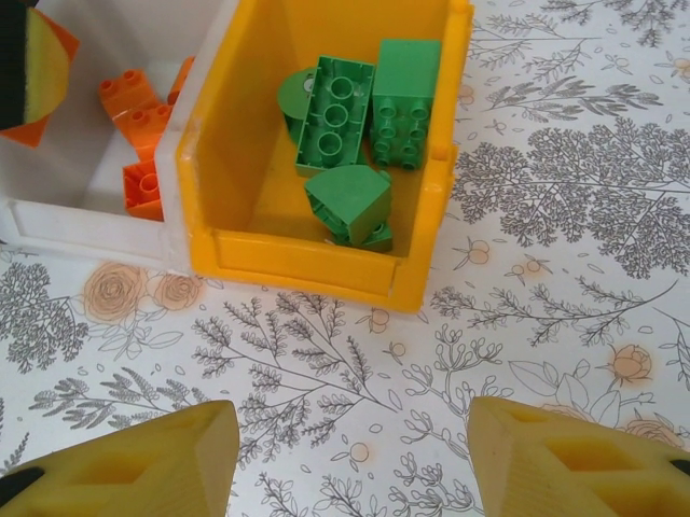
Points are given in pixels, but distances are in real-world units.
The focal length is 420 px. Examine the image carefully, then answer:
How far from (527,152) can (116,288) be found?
267 mm

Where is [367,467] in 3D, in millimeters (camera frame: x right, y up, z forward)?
(9, -103, 205)

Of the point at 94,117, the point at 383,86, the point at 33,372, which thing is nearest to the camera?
the point at 383,86

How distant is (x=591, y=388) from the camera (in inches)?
8.22

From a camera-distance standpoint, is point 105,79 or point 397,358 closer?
point 397,358

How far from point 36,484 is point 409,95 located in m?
0.197

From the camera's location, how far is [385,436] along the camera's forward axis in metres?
0.210

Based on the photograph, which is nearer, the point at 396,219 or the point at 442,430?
the point at 442,430

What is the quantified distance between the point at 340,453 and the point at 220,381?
0.245 ft

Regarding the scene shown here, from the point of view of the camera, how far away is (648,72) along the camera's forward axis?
277 mm

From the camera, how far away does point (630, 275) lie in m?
0.228

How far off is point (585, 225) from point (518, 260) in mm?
46

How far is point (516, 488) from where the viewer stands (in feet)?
0.229

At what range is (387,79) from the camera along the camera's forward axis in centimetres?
20.9

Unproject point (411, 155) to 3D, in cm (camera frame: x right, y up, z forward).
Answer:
(3.6, 5.9, 24.2)

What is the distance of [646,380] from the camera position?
20.7cm

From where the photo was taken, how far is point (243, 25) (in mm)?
217

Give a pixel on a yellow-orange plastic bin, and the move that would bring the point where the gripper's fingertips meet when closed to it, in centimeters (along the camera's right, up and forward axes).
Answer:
(302, 259), offset (-2.3, 3.5, 11.1)
